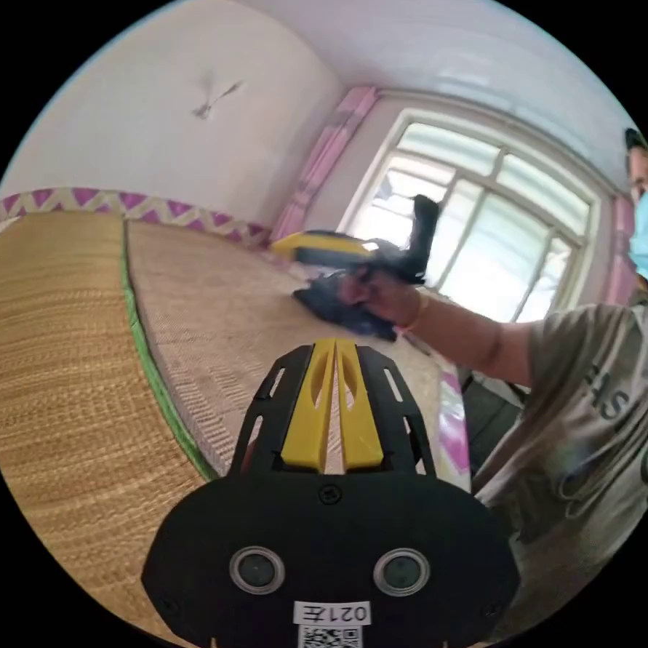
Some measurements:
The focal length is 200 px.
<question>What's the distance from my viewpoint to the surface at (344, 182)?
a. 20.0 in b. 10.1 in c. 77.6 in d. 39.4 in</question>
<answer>c</answer>
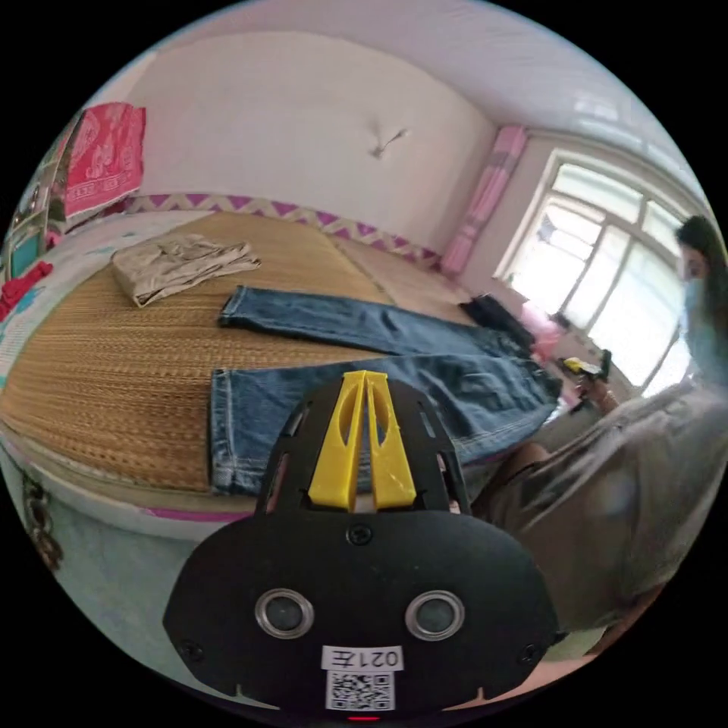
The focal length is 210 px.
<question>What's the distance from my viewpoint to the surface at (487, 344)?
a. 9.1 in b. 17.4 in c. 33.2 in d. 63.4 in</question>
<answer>c</answer>
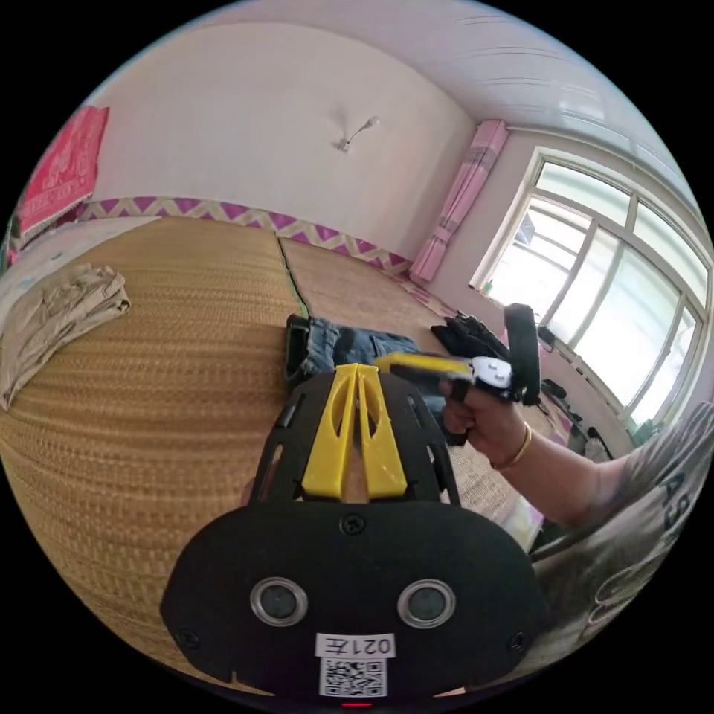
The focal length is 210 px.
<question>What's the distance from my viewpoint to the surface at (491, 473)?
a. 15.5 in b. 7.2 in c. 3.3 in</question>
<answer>a</answer>
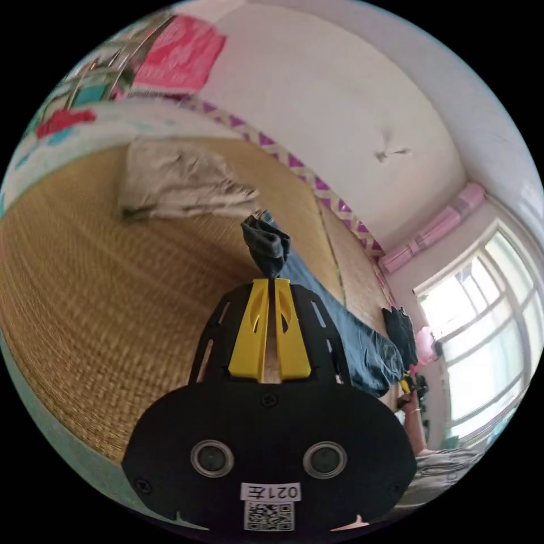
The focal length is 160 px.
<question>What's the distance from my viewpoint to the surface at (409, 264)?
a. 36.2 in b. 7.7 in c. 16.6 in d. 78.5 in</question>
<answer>d</answer>
